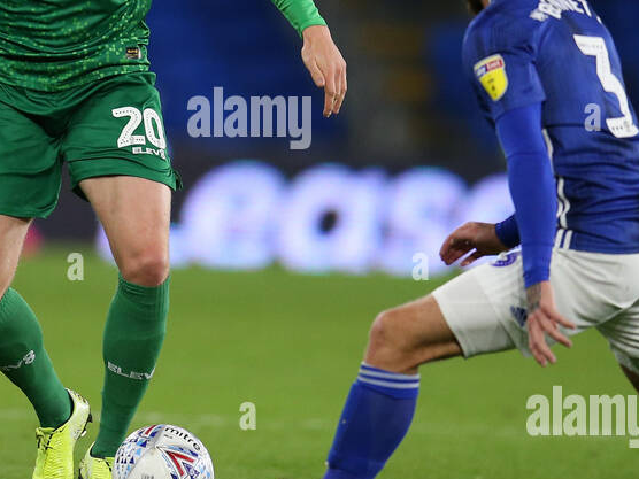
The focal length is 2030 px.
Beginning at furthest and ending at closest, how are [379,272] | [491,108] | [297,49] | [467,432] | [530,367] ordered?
[297,49] → [379,272] → [530,367] → [467,432] → [491,108]

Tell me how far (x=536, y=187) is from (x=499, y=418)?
397 cm

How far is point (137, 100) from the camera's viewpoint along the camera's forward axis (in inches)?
256

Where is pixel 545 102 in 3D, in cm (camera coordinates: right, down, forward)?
(64, -39, 580)

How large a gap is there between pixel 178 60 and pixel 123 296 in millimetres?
12059

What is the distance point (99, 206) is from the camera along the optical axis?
21.0ft

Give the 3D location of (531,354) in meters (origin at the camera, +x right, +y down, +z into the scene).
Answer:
(0.56, 0.30, 5.36)

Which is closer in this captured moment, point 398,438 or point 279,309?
point 398,438

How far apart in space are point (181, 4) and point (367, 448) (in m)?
13.7

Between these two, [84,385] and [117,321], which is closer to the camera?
[117,321]

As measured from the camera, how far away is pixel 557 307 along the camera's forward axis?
5.70m

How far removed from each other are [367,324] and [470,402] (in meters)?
2.65

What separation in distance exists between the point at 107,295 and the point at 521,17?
8.48 m

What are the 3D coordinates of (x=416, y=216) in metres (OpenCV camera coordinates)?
(0.77, -0.18, 16.21)

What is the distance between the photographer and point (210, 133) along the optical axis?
57.3 feet

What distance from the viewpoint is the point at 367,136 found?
59.8ft

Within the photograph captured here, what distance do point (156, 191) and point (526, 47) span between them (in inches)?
54.3

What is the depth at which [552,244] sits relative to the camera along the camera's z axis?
18.2ft

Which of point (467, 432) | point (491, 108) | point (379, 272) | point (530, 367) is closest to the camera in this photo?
point (491, 108)

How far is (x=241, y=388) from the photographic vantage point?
9.80m

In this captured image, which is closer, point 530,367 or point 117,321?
point 117,321

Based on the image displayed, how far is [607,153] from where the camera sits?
5.81 m

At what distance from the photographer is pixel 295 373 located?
10374 mm
